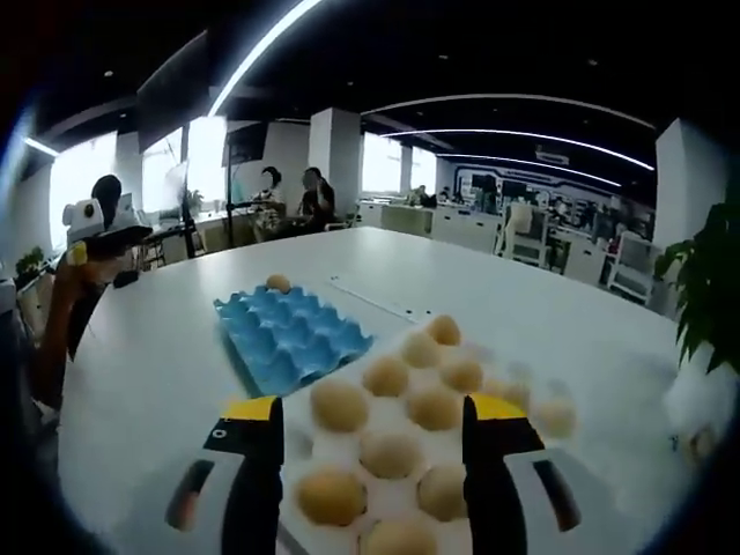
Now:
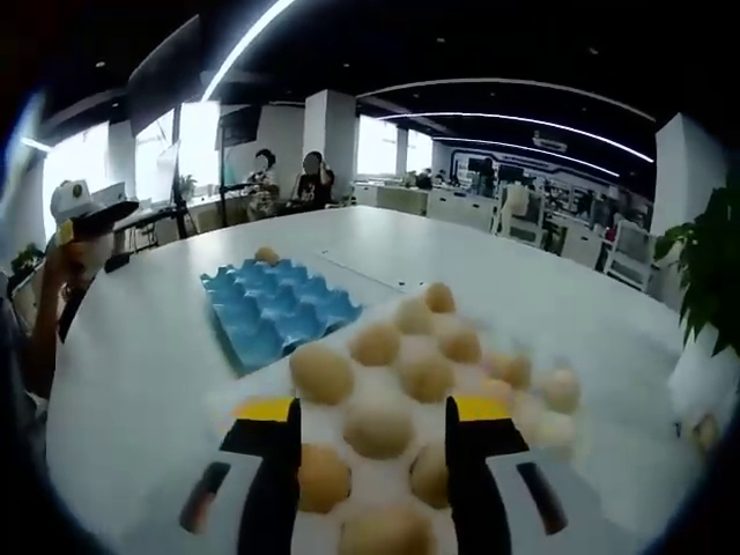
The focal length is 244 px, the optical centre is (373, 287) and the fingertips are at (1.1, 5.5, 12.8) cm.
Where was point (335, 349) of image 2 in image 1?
[349, 381]
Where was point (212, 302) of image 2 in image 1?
[227, 331]
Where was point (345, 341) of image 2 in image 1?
[358, 373]
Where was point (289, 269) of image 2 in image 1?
[301, 298]
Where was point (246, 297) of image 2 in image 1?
[262, 328]
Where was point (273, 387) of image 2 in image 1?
[294, 417]
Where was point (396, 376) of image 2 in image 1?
[405, 406]
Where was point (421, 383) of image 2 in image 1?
[428, 412]
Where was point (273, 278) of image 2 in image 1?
[286, 307]
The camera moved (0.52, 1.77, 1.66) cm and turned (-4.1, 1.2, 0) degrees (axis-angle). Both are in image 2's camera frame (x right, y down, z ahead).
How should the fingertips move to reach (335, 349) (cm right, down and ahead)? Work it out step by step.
Same point in image 1: (349, 381)
Lens distortion: too large to triangulate
Depth ≈ 18.5 cm
Right of the camera ≈ -3.0 cm
Down from the camera ≈ 4.9 cm
Offset = (right, down, depth) − fingertips = (-3.0, 4.9, 18.5) − (1.1, 5.5, 12.8) = (-4.1, -0.6, 5.7) cm
Would closing now pinch that exact spot? no
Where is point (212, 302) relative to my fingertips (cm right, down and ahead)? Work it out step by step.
Same point in image 1: (227, 331)
Lens distortion: too large to triangulate
Depth ≈ 24.5 cm
Right of the camera ≈ -19.2 cm
Down from the camera ≈ 1.8 cm
Offset = (right, down, depth) − fingertips = (-19.2, 1.8, 24.5) − (1.1, 5.5, 12.8) = (-20.3, -3.7, 11.7) cm
Would closing now pinch that exact spot? no
